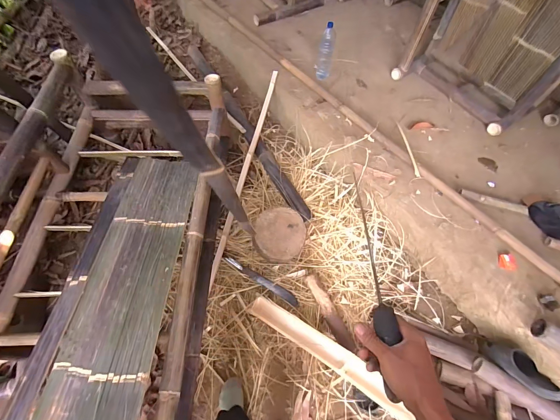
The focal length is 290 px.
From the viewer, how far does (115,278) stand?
0.99m

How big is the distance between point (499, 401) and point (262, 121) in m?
1.64

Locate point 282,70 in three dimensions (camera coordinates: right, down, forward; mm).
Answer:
(19, -838, 1756)

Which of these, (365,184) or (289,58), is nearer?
(365,184)

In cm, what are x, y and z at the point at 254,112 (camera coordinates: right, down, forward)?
(-16.6, -63.7, 190.7)

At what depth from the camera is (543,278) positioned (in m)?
1.17

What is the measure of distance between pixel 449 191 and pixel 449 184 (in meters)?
0.11

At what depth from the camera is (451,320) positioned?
1309 mm

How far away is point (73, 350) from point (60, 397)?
0.400ft

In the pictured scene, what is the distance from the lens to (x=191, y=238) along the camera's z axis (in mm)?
1104

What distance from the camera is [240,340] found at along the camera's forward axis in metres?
1.27

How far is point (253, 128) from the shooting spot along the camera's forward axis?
1700 mm

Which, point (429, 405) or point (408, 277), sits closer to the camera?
point (429, 405)

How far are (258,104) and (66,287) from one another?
1.46 metres

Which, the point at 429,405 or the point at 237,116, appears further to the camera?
the point at 237,116

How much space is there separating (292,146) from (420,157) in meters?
0.69

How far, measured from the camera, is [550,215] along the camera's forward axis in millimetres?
1263

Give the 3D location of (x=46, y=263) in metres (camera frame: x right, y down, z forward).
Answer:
(-1.110, 0.254, 1.384)

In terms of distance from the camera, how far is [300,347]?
49.08 inches

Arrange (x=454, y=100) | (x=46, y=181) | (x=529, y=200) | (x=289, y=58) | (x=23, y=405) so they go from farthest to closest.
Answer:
(x=289, y=58) > (x=454, y=100) > (x=529, y=200) > (x=46, y=181) > (x=23, y=405)

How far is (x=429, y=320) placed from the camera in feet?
4.30

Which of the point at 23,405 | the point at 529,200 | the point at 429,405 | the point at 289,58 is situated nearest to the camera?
the point at 429,405

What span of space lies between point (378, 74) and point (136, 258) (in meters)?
1.67
